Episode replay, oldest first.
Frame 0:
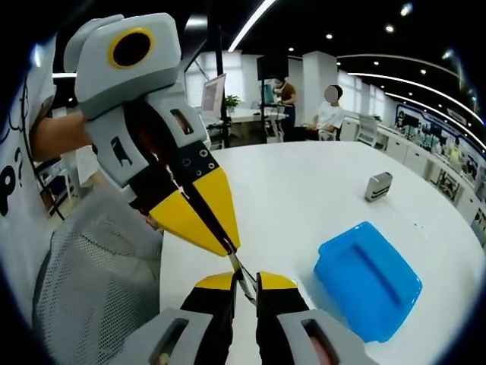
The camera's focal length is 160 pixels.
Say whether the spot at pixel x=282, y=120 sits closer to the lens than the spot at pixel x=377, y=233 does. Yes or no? No
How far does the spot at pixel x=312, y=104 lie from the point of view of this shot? About 334.1 centimetres
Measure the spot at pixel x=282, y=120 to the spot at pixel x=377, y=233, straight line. About 246.8 centimetres
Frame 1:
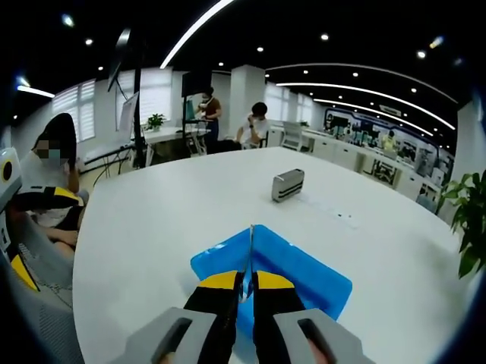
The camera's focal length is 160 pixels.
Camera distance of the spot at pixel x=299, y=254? About 19.3 centimetres
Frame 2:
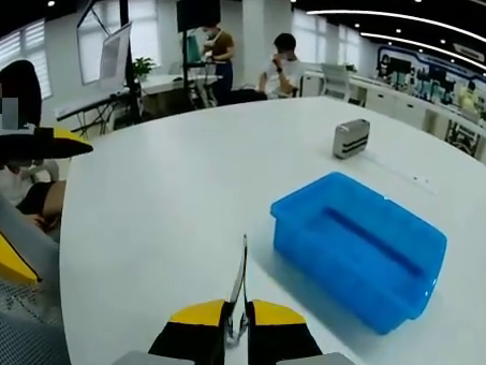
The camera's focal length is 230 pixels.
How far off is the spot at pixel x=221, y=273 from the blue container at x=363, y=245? About 16.3 centimetres
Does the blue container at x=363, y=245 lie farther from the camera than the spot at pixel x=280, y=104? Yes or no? No
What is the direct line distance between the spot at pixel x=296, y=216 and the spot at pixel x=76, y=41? About 480.9 centimetres
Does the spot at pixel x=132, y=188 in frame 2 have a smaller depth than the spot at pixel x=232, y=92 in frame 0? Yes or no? Yes
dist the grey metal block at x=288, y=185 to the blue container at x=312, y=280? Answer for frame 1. About 26.4 centimetres
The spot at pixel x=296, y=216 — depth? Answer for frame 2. About 24.4 centimetres
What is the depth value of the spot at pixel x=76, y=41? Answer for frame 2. About 273.3 centimetres
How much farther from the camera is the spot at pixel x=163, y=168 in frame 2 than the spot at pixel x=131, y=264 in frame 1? 19.3 centimetres
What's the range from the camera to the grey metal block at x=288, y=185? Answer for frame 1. About 40.3 centimetres
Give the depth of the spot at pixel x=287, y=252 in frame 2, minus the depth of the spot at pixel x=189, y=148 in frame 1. -199.6 centimetres
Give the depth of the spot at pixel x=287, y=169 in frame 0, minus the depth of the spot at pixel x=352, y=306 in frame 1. 34.8 centimetres
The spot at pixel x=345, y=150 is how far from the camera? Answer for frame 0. About 68.9 centimetres
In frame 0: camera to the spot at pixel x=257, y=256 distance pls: About 24.3 centimetres
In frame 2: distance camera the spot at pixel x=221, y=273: About 20.6 centimetres
